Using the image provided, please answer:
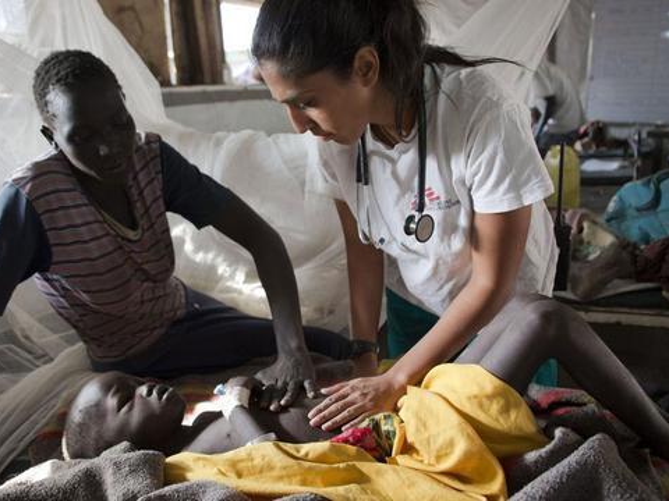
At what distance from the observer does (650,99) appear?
6454 mm

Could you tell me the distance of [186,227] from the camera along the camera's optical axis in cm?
254

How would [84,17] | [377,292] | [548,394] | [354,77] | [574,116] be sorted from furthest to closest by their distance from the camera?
1. [574,116]
2. [84,17]
3. [377,292]
4. [548,394]
5. [354,77]

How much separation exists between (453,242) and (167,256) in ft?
2.49

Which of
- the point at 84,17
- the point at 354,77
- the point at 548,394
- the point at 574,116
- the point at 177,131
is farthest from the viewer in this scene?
the point at 574,116

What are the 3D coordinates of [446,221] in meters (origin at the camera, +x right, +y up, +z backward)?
(0.23, 0.06, -1.30)

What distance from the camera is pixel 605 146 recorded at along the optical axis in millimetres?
6160

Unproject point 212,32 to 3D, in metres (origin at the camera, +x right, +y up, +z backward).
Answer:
(-0.76, 1.35, -3.78)

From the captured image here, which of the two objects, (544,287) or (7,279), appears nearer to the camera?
(7,279)

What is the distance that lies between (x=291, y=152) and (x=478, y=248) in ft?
4.97

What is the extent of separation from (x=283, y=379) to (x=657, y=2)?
6383 millimetres

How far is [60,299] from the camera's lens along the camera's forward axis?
4.81ft

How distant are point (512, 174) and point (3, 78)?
5.11ft

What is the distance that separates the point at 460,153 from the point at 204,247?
149 cm

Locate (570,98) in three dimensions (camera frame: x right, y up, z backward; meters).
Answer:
(2.10, 1.36, -5.60)

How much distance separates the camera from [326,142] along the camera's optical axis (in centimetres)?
142

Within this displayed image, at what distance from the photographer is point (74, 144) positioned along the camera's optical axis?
131 centimetres

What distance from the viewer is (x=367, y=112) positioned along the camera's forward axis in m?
1.15

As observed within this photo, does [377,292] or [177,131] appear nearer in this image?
[377,292]

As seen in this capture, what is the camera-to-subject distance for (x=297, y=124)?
44.5 inches

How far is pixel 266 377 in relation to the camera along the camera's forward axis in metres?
1.43

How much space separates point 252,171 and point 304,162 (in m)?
0.22

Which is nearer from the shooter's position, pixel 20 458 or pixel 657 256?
pixel 20 458
